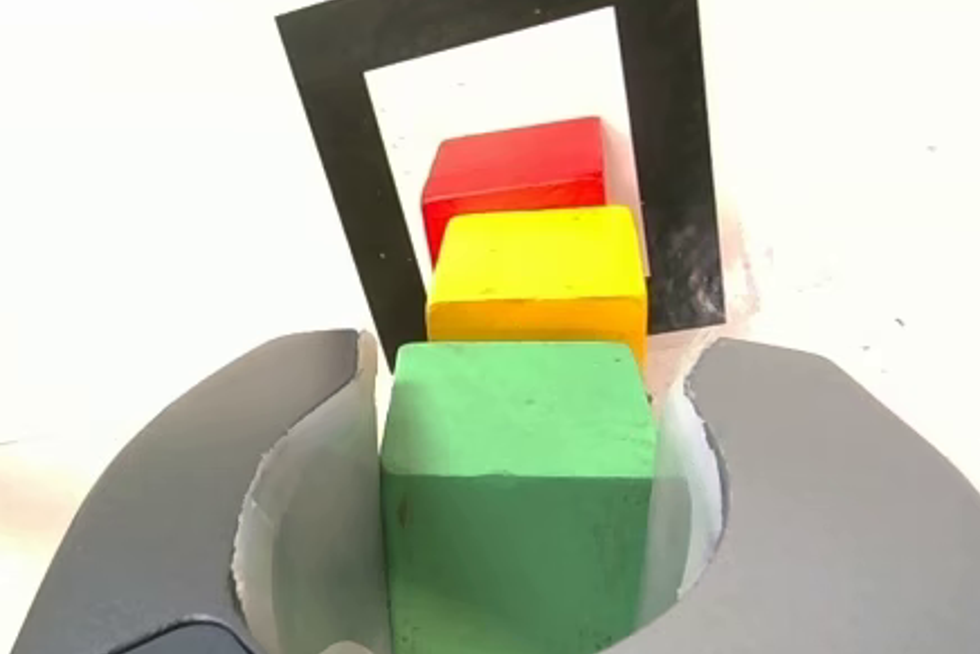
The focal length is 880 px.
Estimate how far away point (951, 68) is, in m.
0.195
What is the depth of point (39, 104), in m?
0.240
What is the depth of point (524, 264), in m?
0.170
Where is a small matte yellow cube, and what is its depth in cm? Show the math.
Position in the image: (524, 275)
Endpoints: (439, 264), (644, 286)
Span in pixels = sqrt((644 - 439)**2 + (286 - 264)**2) = 206 px
Real span ~ 4.0 cm
Depth = focal length * real span / span in pixels = 880 * 4.0 / 206 = 17.1 cm
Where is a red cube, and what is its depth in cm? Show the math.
Position in the image: (545, 167)
Endpoints: (423, 205), (603, 175)
Span in pixels = sqrt((603 - 423)**2 + (205 - 175)**2) = 182 px
Real span ~ 3.9 cm
Depth = focal length * real span / span in pixels = 880 * 3.9 / 182 = 18.9 cm
